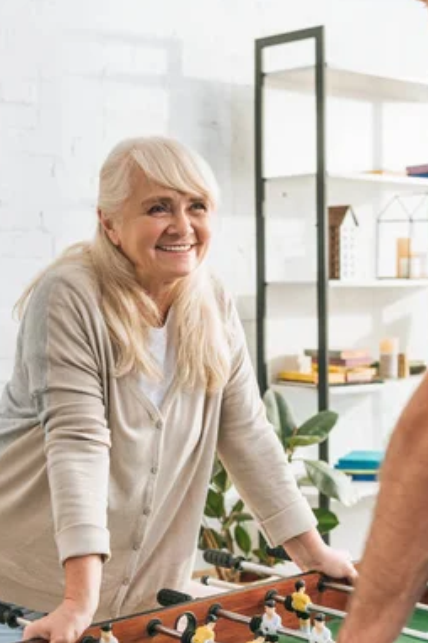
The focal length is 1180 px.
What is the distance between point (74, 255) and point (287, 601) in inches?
30.0

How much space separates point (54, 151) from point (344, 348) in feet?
5.71

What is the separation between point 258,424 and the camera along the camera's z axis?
234 cm

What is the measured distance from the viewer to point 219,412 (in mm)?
2311

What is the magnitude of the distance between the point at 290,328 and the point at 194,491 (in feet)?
8.96

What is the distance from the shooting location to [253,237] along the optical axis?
487cm

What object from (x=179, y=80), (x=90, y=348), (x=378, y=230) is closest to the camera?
(x=90, y=348)

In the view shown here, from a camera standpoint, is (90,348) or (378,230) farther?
(378,230)

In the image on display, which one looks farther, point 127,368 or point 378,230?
point 378,230

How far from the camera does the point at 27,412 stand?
2164mm

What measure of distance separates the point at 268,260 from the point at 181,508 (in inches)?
108

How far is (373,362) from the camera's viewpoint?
16.7ft

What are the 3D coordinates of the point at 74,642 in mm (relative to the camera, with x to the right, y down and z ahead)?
(-203, 468, 1723)

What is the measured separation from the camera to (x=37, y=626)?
5.61 feet

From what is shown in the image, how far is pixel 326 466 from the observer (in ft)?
13.7

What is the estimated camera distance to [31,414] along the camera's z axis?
2.16 m

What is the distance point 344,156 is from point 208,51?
920 mm

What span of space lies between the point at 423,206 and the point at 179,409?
12.0ft

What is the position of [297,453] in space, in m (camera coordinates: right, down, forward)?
(0.35, 0.55, 4.94)

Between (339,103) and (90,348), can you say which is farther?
(339,103)

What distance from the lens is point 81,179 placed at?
13.7ft

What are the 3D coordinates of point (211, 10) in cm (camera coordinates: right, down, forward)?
(-1, -121, 466)

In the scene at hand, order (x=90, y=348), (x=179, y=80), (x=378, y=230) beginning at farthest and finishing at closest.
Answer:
(x=378, y=230), (x=179, y=80), (x=90, y=348)
